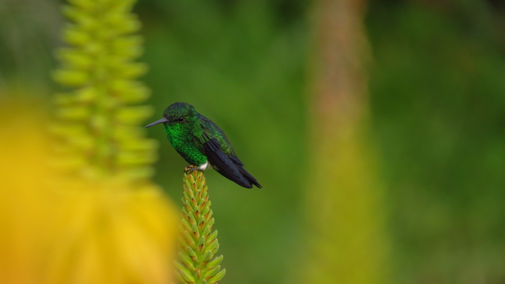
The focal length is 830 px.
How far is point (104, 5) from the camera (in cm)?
50.9
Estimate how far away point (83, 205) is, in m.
0.580
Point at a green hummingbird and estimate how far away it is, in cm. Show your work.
Position in the image: (203, 143)
Edge pixels: (164, 111), (260, 187)
Apparent size = √((260 - 164)² + (187 - 111)²) = 122 px
True size ≈ 8.2 cm
Distance from the camera = focal length × true size / apparent size = 830 × 8.2 / 122 = 55.8 cm
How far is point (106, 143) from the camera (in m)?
0.527
